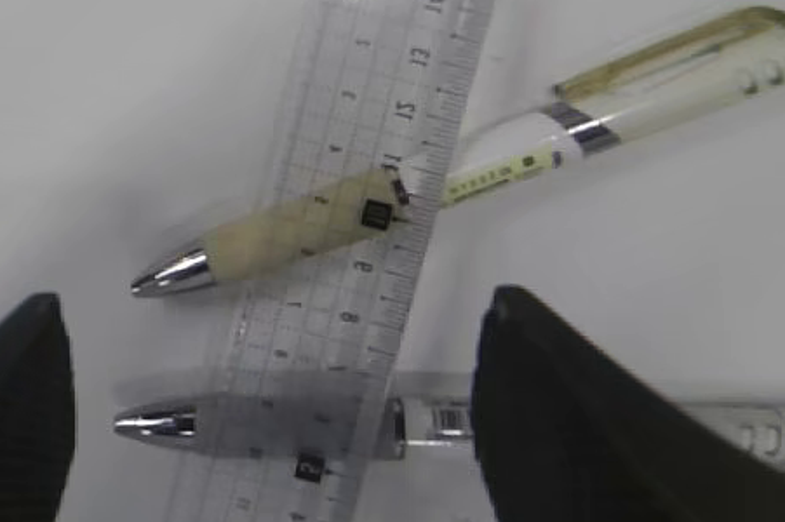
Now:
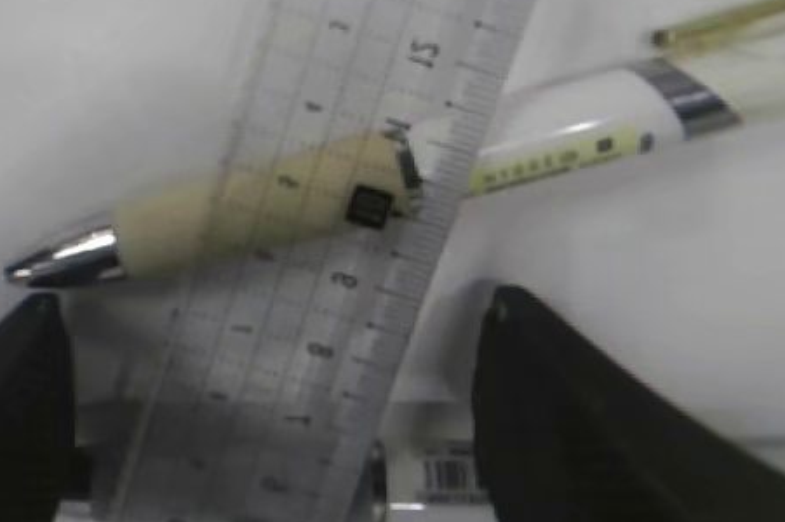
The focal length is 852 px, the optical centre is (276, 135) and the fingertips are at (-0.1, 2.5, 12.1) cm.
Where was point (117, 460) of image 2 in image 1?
[212, 406]
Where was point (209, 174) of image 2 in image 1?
[268, 197]
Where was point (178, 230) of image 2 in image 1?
[248, 238]
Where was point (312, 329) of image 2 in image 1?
[343, 303]
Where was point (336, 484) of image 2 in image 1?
[367, 415]
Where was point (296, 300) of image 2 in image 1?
[331, 282]
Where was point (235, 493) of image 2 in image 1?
[296, 425]
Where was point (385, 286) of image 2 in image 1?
[391, 269]
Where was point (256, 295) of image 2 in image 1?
[303, 281]
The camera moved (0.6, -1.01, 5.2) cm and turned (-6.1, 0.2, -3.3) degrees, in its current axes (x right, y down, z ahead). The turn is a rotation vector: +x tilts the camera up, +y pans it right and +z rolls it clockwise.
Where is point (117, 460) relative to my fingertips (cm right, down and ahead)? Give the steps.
In image 1: (212, 406)
Lens distortion: small
Without the rotation = (212, 406) rotated by (6.1, -0.2, 3.3) degrees = (198, 305)
Parallax in y = 305 - 460 = -155 px
Pixels from centre = 305 - 135 = 170 px
Depth = (focal length × move down - pixels from centre × move ahead) / parallax = (852 × (-1.01) - 170 × 5.2) / (-155) = (-860.52 - 884) / (-155) = -1744.52 / (-155) = 11.3 cm
Right of the camera = (x - centre x) × depth / focal length = (117 - 276) × 11.3 / 852 = -2.1 cm
Down from the camera = (y - centre y) × depth / focal length = (460 - 135) × 11.3 / 852 = 4.3 cm
From the fingertips = (right, down, depth) - fingertips = (-2.1, 4.3, 11.3) - (-0.1, 2.5, 12.1) = (-2.0, 1.8, -0.8) cm
Would the fingertips close on that exact spot? maybe
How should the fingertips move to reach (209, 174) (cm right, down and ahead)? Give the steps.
In image 1: (268, 197)
Lens distortion: small
Without the rotation = (268, 197) rotated by (6.1, -0.2, 3.3) degrees = (264, 106)
Parallax in y = 106 - 174 = -68 px
Pixels from centre = 106 - 135 = -29 px
Depth = (focal length × move down - pixels from centre × move ahead) / parallax = (852 × (-1.01) - (-29) × 5.2) / (-68) = (-860.52 - (-150.8)) / (-68) = -709.72 / (-68) = 10.4 cm
Right of the camera = (x - centre x) × depth / focal length = (209 - 276) × 10.4 / 852 = -0.8 cm
Down from the camera = (y - centre y) × depth / focal length = (174 - 135) × 10.4 / 852 = 0.5 cm
From the fingertips = (right, down, depth) - fingertips = (-0.8, 0.5, 10.4) - (-0.1, 2.5, 12.1) = (-0.7, -2.0, -1.7) cm
Would the fingertips close on that exact spot? no
